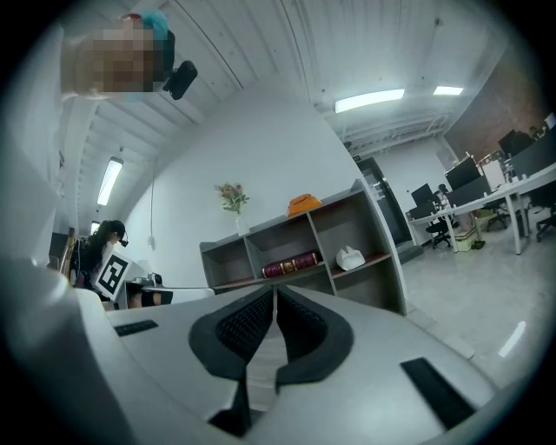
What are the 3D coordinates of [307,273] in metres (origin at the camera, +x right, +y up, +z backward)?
(0.147, -0.257, -0.602)

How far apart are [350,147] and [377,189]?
1275 millimetres

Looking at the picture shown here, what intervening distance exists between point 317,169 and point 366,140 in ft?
10.40

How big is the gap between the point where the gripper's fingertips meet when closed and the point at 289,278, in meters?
0.57

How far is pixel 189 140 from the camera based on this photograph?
1.21m

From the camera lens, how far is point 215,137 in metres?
1.04

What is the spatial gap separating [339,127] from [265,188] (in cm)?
230.1

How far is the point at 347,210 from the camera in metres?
0.60

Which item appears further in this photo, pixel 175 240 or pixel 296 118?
pixel 175 240

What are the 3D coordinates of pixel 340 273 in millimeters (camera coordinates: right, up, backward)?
(244, -207, -464)

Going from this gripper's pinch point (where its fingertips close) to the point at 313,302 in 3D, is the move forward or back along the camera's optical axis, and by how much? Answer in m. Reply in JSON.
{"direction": "back", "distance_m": 0.032}

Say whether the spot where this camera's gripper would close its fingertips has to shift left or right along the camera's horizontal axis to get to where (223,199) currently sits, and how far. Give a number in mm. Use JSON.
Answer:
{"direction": "left", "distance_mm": 275}

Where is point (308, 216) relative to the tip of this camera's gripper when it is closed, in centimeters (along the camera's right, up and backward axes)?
(13.6, 6.8, -42.7)

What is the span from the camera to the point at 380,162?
2.92 metres

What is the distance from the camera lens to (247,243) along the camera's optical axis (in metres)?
0.61

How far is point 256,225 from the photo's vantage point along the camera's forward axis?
746mm

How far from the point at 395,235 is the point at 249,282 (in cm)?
355.8

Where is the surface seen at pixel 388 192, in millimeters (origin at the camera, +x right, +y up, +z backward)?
(2862, 718, -2750)

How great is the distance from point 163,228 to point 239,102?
1.50 meters

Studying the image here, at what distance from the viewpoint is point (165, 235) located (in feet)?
3.49

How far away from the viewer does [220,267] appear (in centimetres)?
76.9

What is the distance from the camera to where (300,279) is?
61.6 cm

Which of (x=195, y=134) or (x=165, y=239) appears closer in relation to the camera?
(x=165, y=239)

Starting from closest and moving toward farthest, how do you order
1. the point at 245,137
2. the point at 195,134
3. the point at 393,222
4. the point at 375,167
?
the point at 245,137
the point at 195,134
the point at 393,222
the point at 375,167

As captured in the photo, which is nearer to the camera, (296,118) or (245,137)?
(296,118)

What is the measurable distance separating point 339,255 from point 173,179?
64.83 inches

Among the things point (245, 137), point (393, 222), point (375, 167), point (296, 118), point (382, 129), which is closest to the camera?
point (296, 118)
